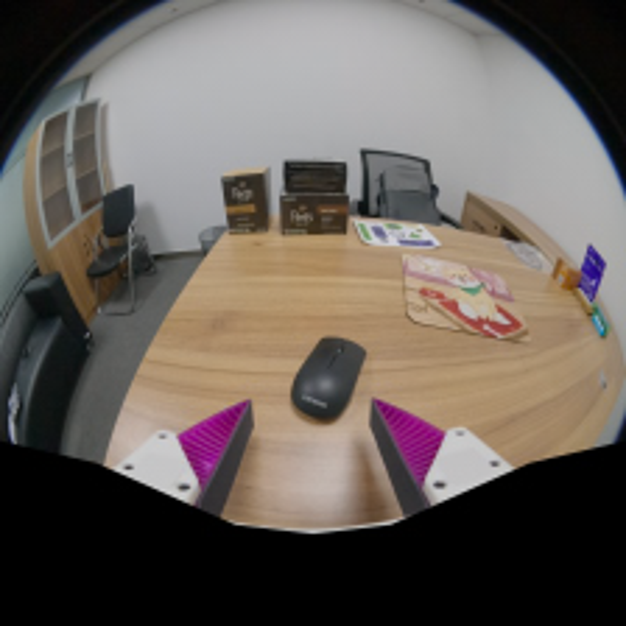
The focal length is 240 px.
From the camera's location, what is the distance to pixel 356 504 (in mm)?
165

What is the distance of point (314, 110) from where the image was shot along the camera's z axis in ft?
3.811

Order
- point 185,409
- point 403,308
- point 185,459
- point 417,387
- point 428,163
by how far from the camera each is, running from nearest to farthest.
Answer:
point 185,459
point 185,409
point 417,387
point 403,308
point 428,163

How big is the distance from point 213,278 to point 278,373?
9.20 inches

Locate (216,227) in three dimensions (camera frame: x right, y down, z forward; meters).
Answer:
(-0.755, -0.656, 1.732)

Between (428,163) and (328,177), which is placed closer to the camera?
(328,177)

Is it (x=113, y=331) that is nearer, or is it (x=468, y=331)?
(x=468, y=331)

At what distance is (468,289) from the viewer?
0.391m

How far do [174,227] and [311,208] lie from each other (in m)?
1.750

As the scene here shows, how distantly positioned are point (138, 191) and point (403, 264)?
2122mm

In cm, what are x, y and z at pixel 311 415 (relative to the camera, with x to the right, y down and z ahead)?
(-0.2, 10.0, 22.1)

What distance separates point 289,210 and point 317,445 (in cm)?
44.3

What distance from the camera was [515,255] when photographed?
1.754 feet

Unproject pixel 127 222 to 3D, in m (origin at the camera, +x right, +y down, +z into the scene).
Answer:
(-1.349, -0.649, 1.285)

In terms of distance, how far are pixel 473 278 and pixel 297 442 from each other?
44.7 cm

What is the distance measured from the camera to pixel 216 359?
28.4 centimetres

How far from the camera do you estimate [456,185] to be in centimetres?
141.2

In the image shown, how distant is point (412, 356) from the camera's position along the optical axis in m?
0.290

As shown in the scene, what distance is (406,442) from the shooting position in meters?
0.103

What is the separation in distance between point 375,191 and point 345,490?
52.14 inches

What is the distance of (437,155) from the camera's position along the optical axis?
128.4 cm

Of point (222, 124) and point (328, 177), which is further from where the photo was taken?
point (222, 124)

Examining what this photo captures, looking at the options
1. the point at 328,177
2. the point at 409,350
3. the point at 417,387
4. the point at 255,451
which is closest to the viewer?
the point at 255,451
